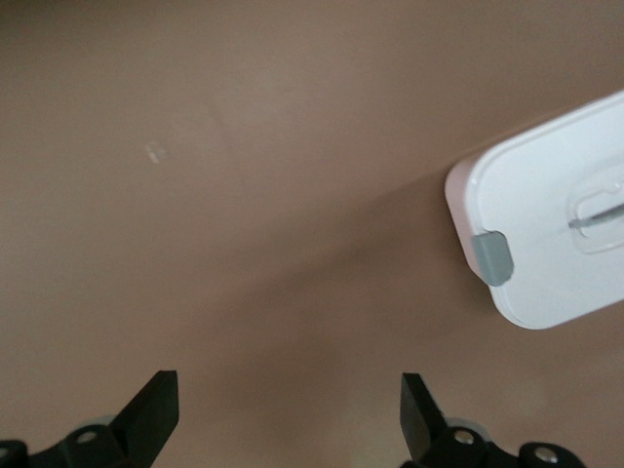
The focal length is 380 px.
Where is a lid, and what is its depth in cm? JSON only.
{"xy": [547, 189], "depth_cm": 42.7}
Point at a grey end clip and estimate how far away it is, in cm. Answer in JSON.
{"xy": [490, 246], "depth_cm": 43.4}
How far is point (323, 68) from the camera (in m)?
0.513
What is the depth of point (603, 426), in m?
0.681
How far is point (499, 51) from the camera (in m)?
0.522
